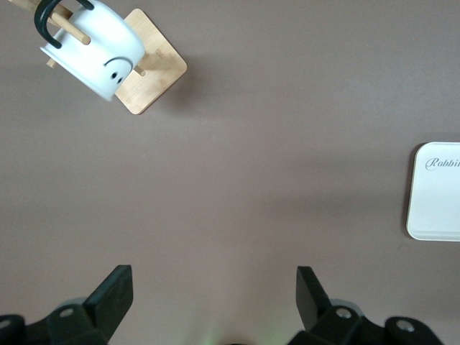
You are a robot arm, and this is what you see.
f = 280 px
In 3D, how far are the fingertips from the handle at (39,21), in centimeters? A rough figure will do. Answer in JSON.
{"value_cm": 32}
